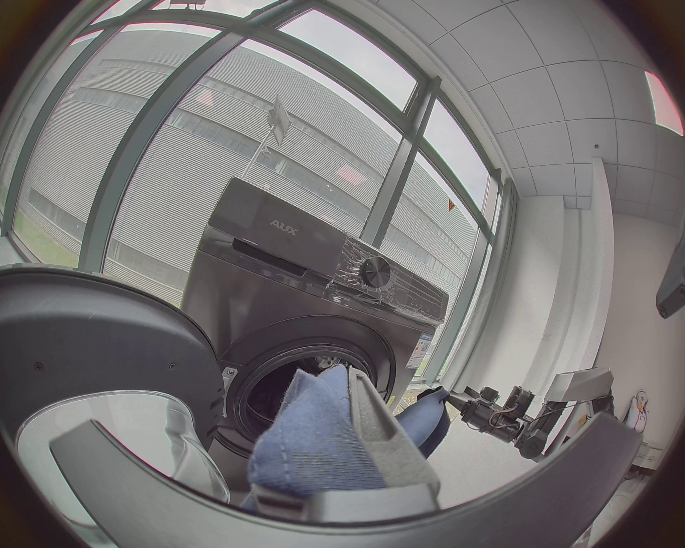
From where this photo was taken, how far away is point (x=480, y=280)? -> 76.0 in
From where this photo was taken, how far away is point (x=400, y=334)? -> 16.5 in
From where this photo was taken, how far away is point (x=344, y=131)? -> 40.9 in
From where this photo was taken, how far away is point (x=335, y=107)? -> 38.0 in
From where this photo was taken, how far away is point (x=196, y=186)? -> 29.4 in
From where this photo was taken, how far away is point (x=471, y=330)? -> 71.1 in
